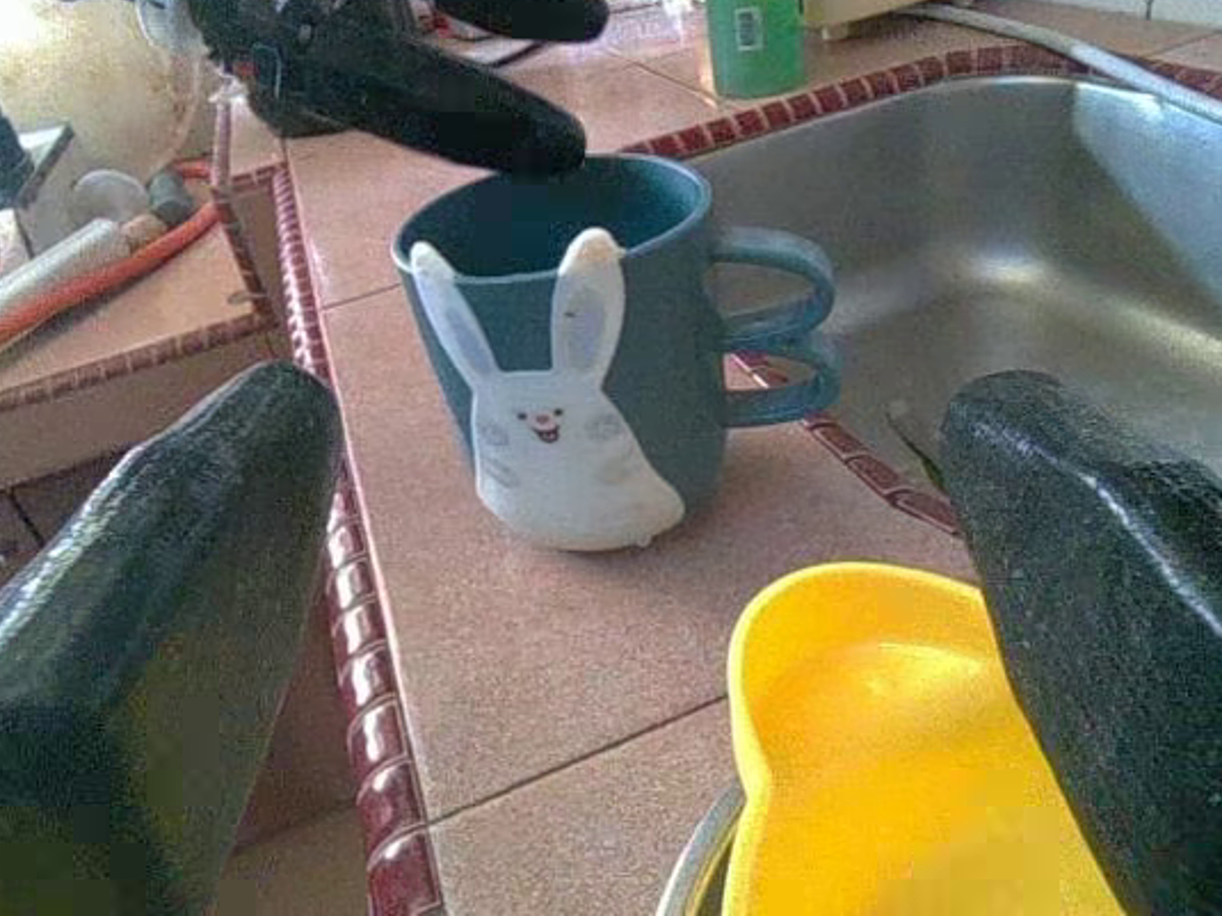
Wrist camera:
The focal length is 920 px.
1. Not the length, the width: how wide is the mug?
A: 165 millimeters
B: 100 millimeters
B
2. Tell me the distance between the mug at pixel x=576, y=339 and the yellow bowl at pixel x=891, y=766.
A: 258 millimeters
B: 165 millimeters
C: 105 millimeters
C
